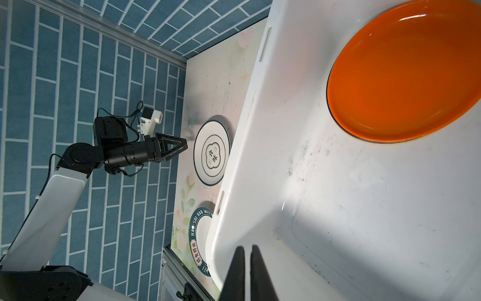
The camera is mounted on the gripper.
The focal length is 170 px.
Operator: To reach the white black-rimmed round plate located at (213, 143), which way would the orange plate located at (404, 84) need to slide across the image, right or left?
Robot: left
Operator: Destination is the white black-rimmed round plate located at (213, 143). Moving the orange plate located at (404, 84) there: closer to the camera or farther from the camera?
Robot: farther
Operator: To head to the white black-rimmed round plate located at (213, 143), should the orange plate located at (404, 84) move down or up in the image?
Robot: down
